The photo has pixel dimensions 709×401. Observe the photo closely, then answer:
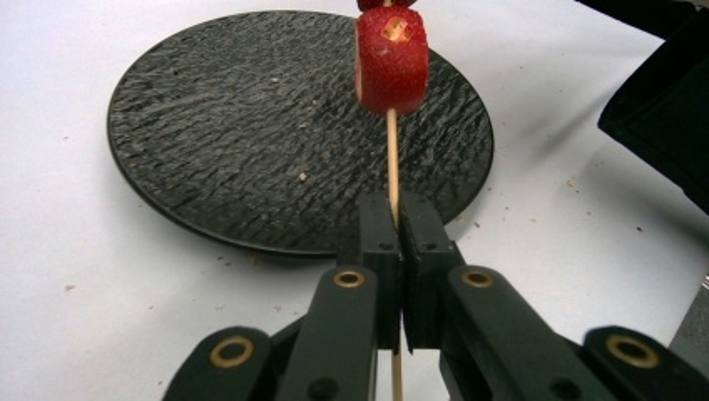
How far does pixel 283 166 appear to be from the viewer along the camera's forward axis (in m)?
0.19

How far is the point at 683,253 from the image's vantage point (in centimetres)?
19.9

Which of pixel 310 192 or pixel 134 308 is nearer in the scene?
pixel 134 308

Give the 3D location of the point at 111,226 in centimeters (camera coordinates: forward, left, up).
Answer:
(16.5, 11.2, -1.2)

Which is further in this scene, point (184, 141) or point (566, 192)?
point (566, 192)

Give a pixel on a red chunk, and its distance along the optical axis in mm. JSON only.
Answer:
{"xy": [390, 57], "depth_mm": 96}

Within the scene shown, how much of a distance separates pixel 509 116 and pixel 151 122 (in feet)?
0.75

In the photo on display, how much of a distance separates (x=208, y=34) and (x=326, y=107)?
0.315 ft

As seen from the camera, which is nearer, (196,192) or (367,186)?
(196,192)

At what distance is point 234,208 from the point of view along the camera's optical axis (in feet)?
0.52

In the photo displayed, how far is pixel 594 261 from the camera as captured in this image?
187 mm

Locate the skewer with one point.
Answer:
(390, 157)

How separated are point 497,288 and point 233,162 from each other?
14.8cm

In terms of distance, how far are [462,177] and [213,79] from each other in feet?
0.52

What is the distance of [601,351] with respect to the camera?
0.06 meters

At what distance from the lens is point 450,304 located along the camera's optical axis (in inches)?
2.73

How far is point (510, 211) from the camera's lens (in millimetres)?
202

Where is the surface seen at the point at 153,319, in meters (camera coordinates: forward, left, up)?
(0.142, 0.080, -0.047)

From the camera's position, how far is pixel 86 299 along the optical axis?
0.471 feet
